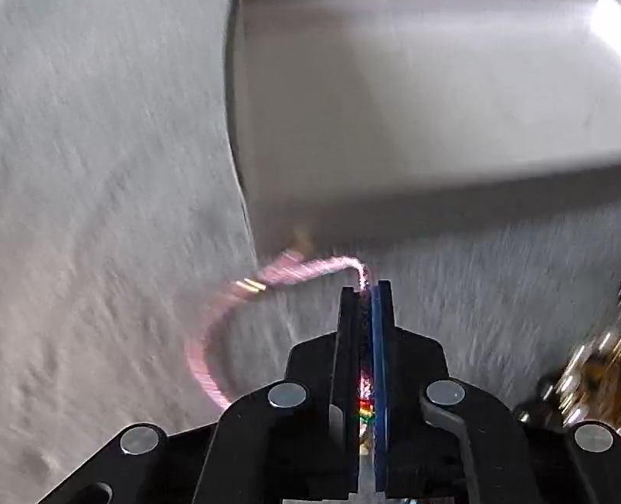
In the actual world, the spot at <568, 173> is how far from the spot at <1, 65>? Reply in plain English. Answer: Measured in 3D, the distance from the spot at <568, 173> to the spot at <1, 65> is 0.357 meters.
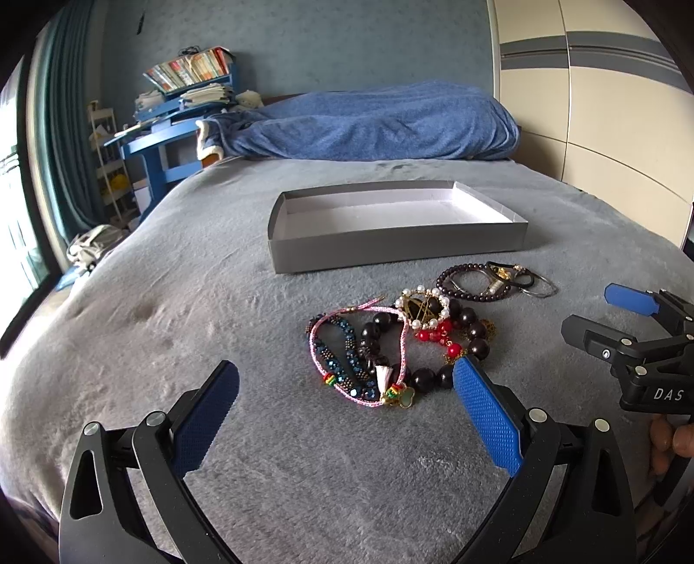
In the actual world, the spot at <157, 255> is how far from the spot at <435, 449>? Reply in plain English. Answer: Measured in 3D, the distance from the spot at <157, 255> to the spot at <435, 449> is 0.378 meters.
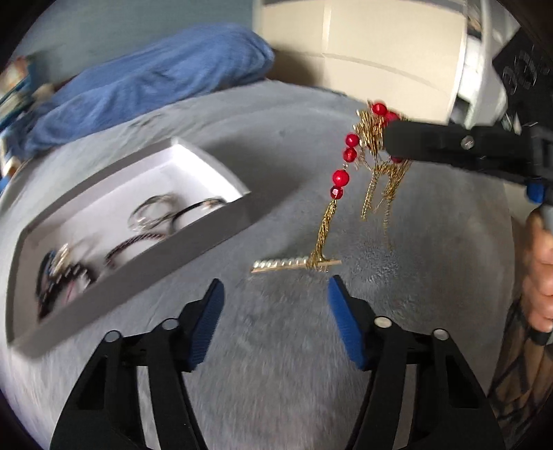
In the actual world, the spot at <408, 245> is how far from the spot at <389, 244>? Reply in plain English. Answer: Measured in 3D, the distance from the spot at <408, 245> to the spot at <389, 244> is 0.021 meters.
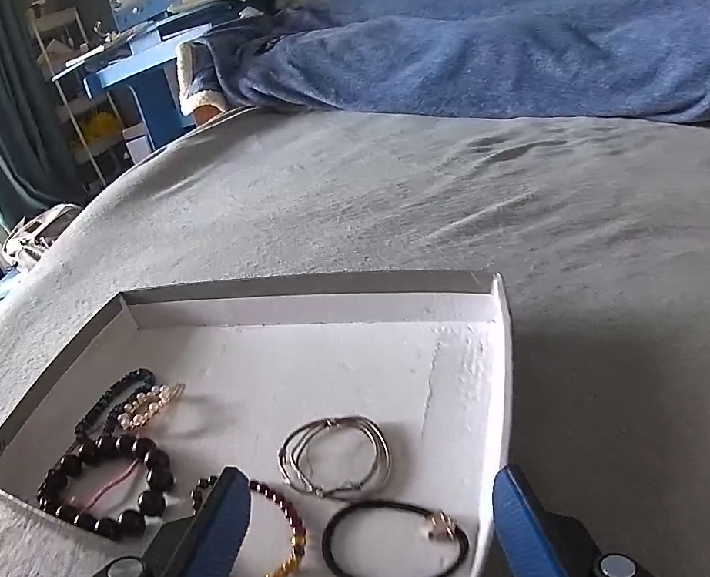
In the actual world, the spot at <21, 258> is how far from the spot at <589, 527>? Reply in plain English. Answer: Measured in 3D, the distance from the spot at <21, 258> to the spot at <589, 527> is 1.808 meters.
